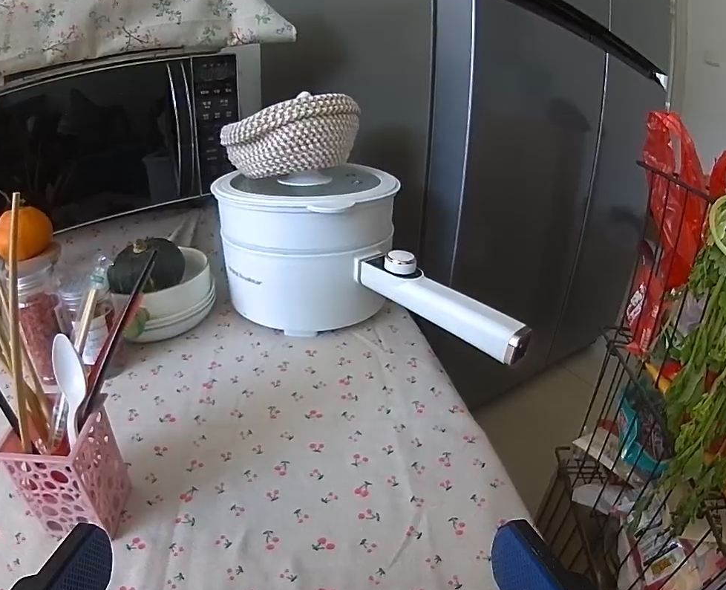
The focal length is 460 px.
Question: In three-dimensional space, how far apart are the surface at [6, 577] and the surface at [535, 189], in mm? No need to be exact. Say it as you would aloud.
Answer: eight hundred fifty-two millimetres

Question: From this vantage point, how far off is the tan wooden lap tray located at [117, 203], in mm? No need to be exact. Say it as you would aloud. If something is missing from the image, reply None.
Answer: None

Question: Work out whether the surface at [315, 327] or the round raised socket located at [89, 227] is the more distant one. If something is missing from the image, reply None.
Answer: None

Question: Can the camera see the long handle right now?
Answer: yes

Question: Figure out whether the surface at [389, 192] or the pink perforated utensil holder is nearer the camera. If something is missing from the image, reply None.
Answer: the pink perforated utensil holder

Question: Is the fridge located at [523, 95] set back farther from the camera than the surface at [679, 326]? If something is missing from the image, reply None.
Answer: yes

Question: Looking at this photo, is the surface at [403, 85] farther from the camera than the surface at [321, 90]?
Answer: no

